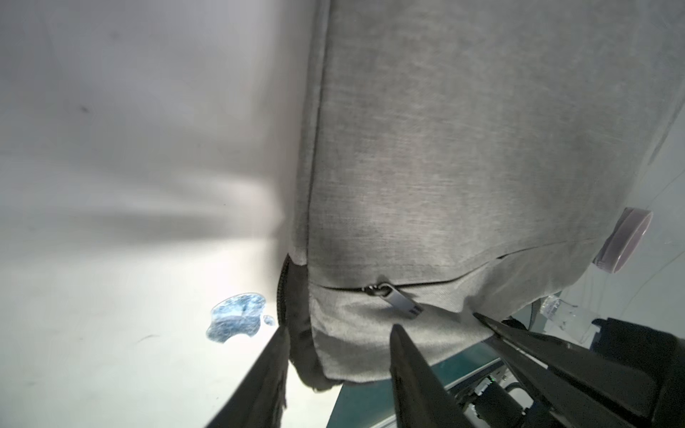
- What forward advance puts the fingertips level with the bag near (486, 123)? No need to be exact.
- 5cm
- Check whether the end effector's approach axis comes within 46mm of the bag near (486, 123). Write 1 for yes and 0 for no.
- 0
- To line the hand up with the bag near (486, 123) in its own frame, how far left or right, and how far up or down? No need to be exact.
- 6cm right, then 7cm up
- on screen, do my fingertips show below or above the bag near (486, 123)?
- below
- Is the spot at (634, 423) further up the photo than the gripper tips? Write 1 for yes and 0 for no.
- 0
